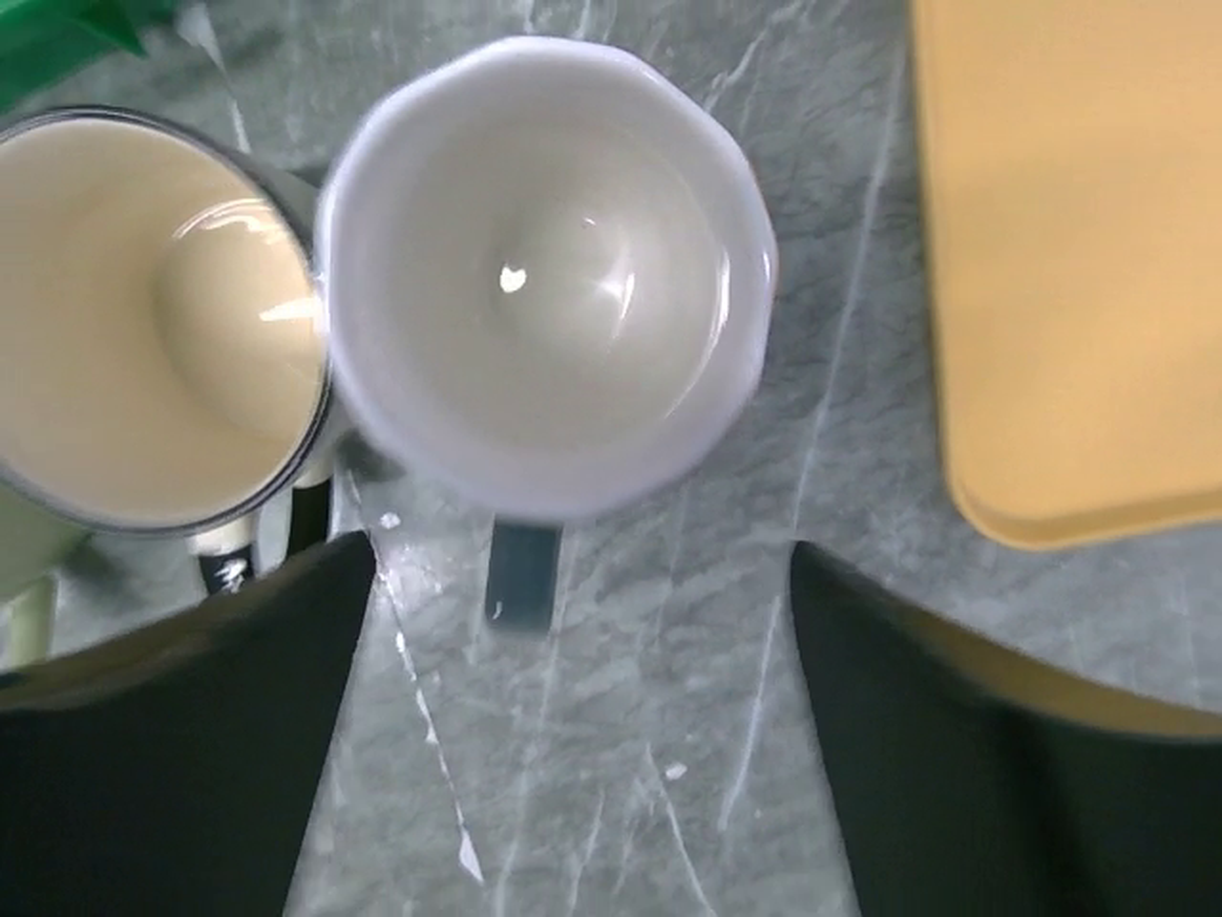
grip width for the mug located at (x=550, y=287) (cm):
8
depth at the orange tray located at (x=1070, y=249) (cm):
24
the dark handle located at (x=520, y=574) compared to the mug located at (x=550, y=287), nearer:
dark handle
